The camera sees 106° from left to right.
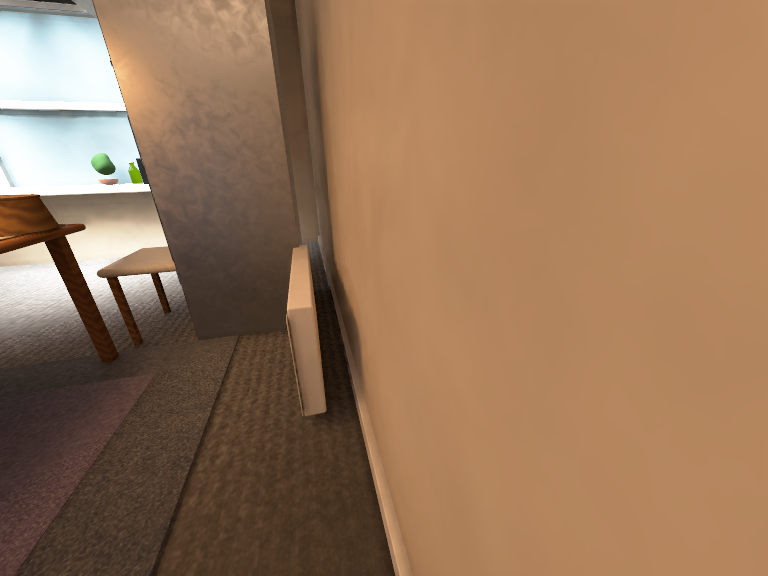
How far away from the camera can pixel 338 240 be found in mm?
1523

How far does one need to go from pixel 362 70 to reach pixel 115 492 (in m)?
1.45

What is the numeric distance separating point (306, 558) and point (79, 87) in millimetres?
4606

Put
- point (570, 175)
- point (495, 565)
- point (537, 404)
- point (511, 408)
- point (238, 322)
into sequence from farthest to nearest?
point (238, 322), point (495, 565), point (511, 408), point (537, 404), point (570, 175)

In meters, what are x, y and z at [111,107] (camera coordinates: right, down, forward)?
(-2.876, -1.905, 3.071)

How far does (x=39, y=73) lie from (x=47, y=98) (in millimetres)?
212

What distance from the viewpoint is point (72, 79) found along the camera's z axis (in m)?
2.96

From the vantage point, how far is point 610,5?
132 millimetres

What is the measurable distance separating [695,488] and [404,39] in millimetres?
476

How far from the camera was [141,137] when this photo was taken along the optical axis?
138.0 cm

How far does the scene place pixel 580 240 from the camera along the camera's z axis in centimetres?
16.0

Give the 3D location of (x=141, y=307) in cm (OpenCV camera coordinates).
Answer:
(-191.6, 15.4, 229.9)

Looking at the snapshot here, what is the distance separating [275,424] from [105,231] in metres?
3.91

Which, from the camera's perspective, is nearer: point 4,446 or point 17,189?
point 4,446

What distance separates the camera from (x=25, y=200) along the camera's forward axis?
3.916 ft

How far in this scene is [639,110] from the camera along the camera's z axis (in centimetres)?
12.5

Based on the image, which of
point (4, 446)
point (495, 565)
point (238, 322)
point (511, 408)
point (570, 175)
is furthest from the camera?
point (238, 322)

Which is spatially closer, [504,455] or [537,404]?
[537,404]

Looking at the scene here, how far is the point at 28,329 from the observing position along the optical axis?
6.600ft

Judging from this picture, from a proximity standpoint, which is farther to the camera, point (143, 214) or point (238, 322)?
point (143, 214)

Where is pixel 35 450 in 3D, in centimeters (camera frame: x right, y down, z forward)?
(-133.1, 62.0, 111.1)

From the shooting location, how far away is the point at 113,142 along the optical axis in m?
3.22

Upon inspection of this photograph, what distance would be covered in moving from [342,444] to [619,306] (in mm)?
1186
